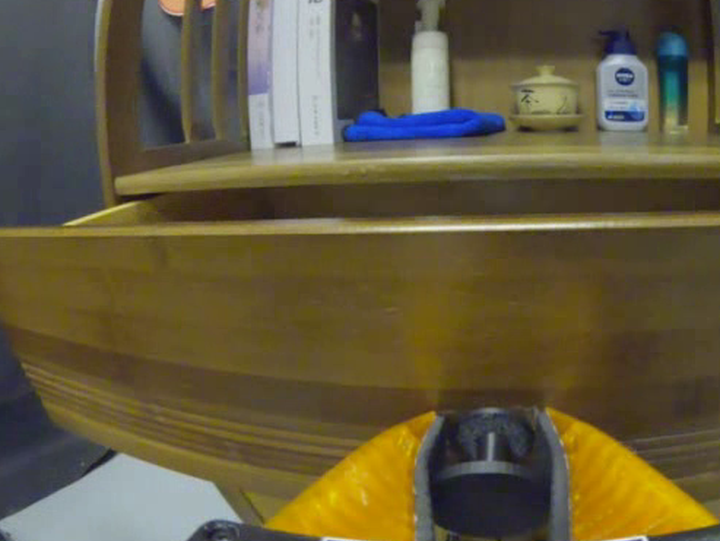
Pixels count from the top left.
how far away is the drawer near 506,319 from the camera in this shot
In centimeters, please. Format: JSON
=> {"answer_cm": 12.9}
How much is the distance from the blue cloth near 422,126 to the countertop near 501,164, in centimeters? Format: JSON
=> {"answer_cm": 23.2}
Which one's further back, the blue cloth near 422,126 or point 224,170? Format: JSON
=> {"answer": "blue cloth near 422,126"}
what depth is the countertop near 501,164 at
In centimeters, please. Format: JSON
=> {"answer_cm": 21.6}
Estimate the camera's range to point 241,117. In centimeters, please. Format: JSON
=> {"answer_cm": 46.7}
Give the depth of point 219,243 relative to the camera. In centimeters, please. Format: JSON
=> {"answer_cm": 14.7}
